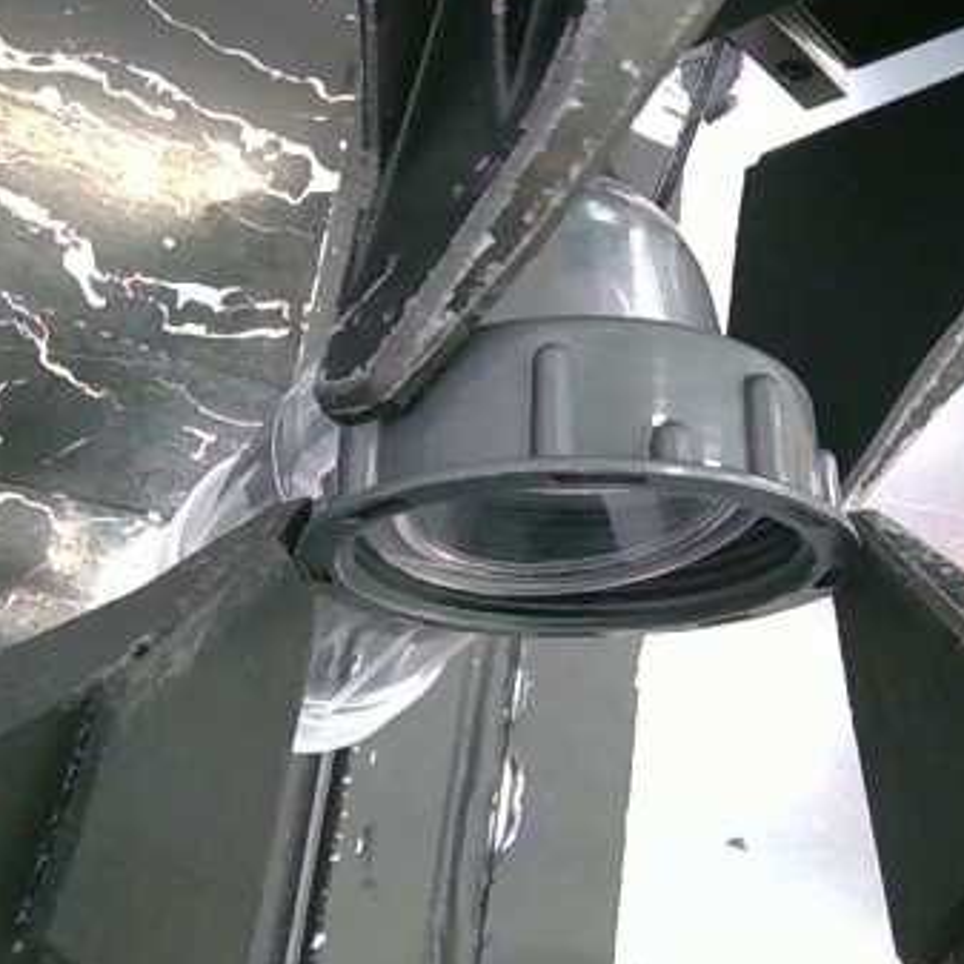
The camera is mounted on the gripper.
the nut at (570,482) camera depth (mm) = 110
